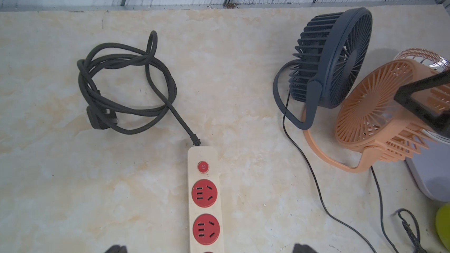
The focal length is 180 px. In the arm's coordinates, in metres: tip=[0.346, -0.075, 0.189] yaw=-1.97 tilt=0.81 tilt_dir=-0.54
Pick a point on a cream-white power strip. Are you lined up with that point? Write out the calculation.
Cream-white power strip: at (205, 220)
Spot straight below the gripper: (188, 227)
Gap right in the image ≈ 0.023 m
Gap up in the image ≈ 0.008 m
Image right, in the arm's axes = (cos(yaw), sin(yaw)) = (cos(-1.97), sin(-1.97)) = (-0.389, -0.921)
Image up, in the arm's axes = (-sin(yaw), cos(yaw)) = (0.921, -0.389)
Move = gap right × image right + gap up × image up = 0.023 × (-0.389, -0.921) + 0.008 × (0.921, -0.389) = (-0.002, -0.024) m
New position = tip + move = (0.346, -0.075) + (-0.002, -0.024) = (0.344, -0.099) m
Distance to move = √((-0.002)² + (-0.024)²) = 0.024 m
Lined up (within 0.02 m)? 0.024 ≥ 0.02, so no
